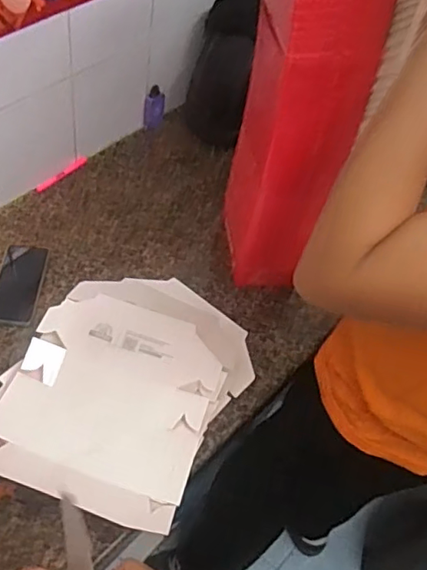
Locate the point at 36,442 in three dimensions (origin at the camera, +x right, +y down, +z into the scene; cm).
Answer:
(-24.6, 21.9, 73.8)

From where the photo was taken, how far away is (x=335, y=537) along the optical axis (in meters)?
1.58

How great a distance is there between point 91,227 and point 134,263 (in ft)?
0.40

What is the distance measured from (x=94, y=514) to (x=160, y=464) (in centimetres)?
11.2

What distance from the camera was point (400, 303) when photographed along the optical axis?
1.828ft

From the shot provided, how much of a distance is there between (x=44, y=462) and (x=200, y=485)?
2.754 ft

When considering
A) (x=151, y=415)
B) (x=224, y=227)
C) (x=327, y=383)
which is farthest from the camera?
(x=224, y=227)

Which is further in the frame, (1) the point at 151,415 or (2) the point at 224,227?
(2) the point at 224,227

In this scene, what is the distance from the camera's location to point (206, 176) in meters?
1.18

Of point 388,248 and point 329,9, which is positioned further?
point 329,9

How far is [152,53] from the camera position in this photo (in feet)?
3.77

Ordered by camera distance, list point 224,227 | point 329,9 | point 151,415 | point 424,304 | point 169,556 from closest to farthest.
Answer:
point 424,304
point 329,9
point 151,415
point 224,227
point 169,556

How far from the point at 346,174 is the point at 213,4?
0.75m

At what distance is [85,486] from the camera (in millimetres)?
718

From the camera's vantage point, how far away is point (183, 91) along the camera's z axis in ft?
4.20

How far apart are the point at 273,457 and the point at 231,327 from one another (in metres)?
0.70

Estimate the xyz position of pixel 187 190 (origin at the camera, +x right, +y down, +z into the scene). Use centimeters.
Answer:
(-5.8, -19.1, 115.0)

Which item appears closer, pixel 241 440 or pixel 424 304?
pixel 424 304

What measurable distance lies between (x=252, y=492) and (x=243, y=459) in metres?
0.09

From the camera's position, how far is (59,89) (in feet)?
3.26

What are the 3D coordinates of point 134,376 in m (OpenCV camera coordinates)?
(-0.121, 0.140, 0.834)

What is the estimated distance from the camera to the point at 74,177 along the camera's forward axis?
1.13 m

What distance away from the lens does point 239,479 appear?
1.49 m
